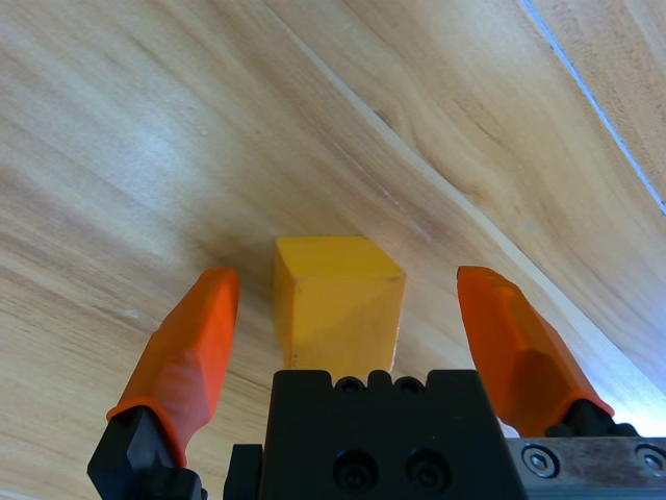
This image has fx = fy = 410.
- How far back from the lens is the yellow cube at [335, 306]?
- 13.1 centimeters
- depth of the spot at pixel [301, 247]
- 15.1 centimeters
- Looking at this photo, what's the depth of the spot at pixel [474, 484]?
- 6.2 centimeters
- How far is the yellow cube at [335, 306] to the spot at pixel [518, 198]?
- 10.5 centimeters
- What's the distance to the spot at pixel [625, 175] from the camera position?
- 19.1 centimeters
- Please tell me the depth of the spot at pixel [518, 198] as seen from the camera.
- 18.1 centimeters
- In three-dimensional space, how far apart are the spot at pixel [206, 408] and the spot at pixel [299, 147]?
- 9.3 centimeters
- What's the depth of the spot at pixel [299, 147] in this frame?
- 14.9 centimeters
